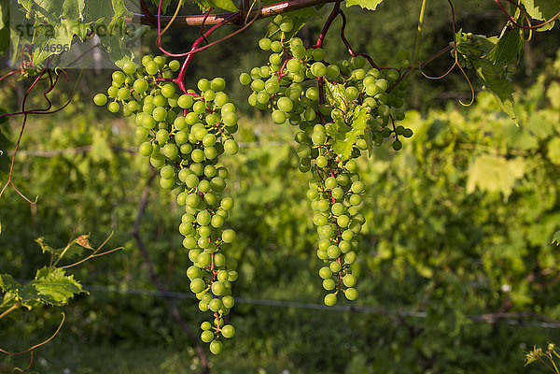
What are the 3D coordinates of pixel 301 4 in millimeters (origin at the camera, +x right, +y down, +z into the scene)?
(33, -283, 787)

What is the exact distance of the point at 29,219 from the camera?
4.09 meters

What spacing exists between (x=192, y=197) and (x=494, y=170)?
101 inches

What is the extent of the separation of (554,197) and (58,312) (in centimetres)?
347

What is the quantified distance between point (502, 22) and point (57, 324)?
17.8 metres

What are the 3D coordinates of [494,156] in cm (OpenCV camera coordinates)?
(124, -18, 295)

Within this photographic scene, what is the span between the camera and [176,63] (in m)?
0.86

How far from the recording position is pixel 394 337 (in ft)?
10.9

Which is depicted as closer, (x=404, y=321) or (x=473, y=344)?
(x=404, y=321)

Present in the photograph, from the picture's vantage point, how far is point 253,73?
0.84 meters

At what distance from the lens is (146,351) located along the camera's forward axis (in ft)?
11.5

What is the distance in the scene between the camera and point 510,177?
9.49 feet

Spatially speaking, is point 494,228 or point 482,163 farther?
point 494,228

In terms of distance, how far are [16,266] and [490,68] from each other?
3.95 m

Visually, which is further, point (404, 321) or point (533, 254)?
point (533, 254)

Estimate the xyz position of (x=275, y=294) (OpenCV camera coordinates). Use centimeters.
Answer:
(-3, 84, 395)

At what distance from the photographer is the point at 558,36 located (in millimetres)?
17297

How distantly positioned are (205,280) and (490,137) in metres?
2.58

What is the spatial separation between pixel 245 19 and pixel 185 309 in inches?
129

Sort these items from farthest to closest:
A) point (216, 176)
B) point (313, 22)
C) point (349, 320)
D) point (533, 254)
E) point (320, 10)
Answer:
point (313, 22) > point (533, 254) > point (349, 320) > point (320, 10) > point (216, 176)

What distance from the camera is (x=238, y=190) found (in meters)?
4.16

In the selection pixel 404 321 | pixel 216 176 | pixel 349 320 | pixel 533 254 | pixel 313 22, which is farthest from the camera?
pixel 313 22

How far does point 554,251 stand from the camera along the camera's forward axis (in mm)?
3531
